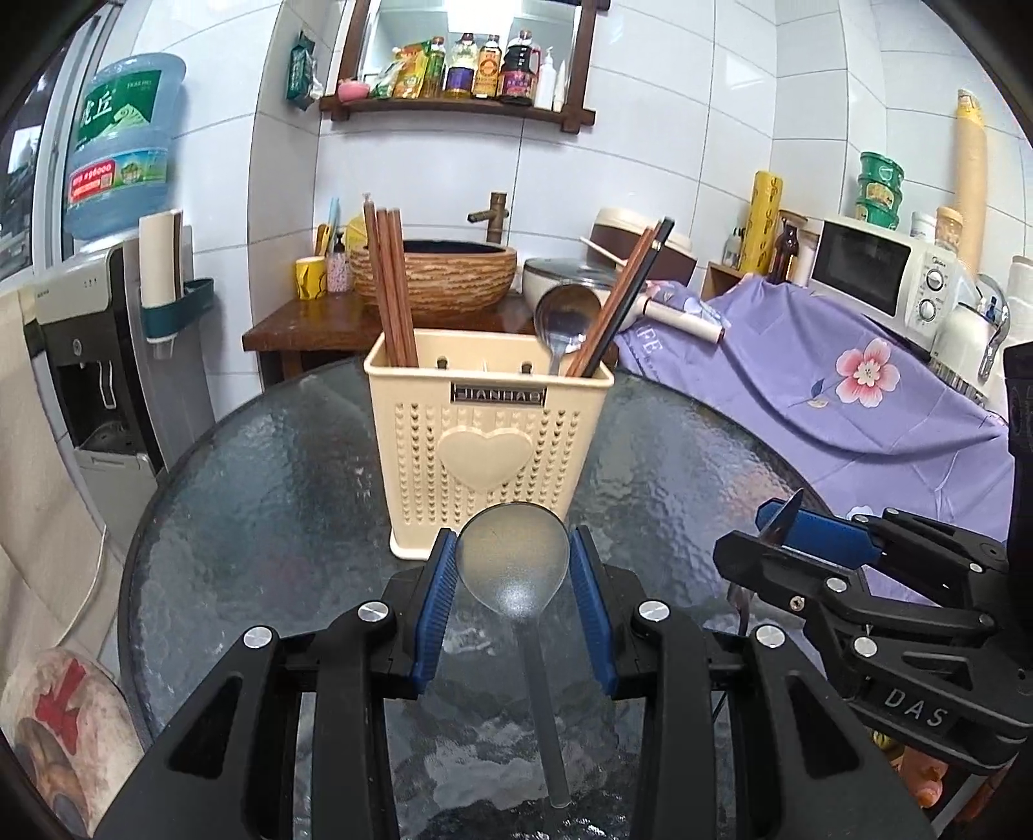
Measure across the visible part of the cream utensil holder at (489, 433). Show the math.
Real size ≈ 13.3 cm
Edges: (378, 450), (597, 418)
Size in the image = √((597 - 378)² + (450 - 418)²) = 221 px
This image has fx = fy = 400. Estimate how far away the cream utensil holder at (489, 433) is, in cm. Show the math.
Depth = focal length · real size / size in the image = 400 · 13.3 / 221 = 24.1 cm
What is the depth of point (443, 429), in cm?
22.6
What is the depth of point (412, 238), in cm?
102.7
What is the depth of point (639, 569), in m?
0.303
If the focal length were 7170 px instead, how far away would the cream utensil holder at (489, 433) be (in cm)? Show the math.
Depth = focal length · real size / size in the image = 7170 · 13.3 / 221 = 431.5 cm
